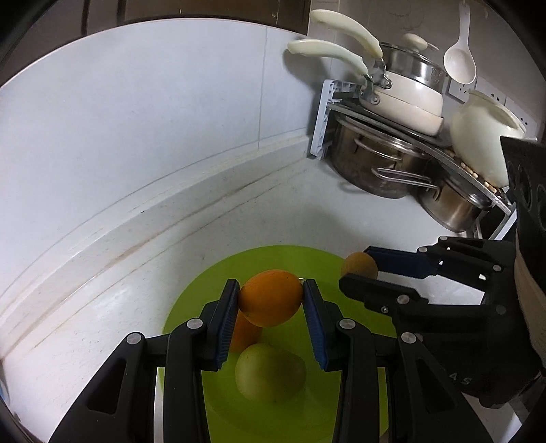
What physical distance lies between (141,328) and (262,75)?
33.7 centimetres

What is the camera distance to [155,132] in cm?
17.9

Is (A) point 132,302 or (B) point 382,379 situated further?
(A) point 132,302

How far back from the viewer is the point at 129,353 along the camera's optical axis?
0.053 m

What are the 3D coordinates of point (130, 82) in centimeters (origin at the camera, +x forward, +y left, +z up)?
(12.4, 13.1, 13.8)

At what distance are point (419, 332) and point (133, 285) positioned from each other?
25.0cm

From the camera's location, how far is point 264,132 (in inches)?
12.05

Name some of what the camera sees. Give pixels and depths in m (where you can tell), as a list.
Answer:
- white ladle (459, 61)
- white pot (485, 136)
- brown fruit (359, 266): 0.132 m
- green plate (191, 307): 0.164 m
- green fruit (270, 372): 0.107 m
- white counter (102, 296): 0.170 m

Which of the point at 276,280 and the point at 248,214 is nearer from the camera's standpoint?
the point at 276,280

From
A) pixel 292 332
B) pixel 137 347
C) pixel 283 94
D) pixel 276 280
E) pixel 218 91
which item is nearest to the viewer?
pixel 137 347

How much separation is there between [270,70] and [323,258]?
0.262 metres

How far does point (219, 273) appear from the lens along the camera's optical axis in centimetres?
19.0

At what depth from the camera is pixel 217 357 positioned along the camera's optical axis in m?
0.063

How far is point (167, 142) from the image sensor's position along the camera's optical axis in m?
0.198

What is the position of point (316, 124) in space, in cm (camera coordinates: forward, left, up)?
(34.3, -8.3, 19.6)

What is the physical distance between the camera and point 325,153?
1.322 ft

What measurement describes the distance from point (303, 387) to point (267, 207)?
229mm

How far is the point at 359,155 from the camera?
307 mm
